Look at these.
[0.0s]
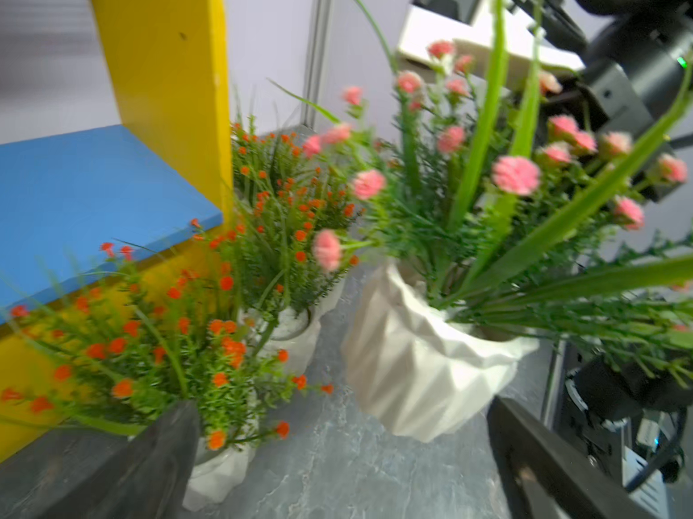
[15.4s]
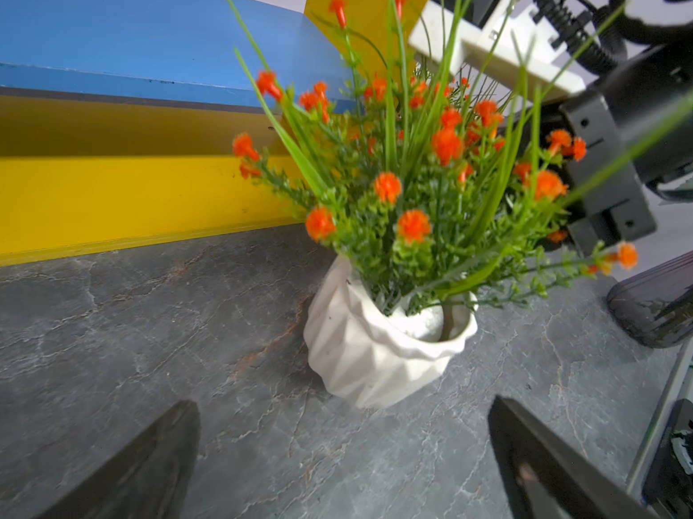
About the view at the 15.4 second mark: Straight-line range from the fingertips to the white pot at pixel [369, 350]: 6.6 cm.
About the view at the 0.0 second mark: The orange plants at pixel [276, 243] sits 18.5 cm from the gripper's fingertips.
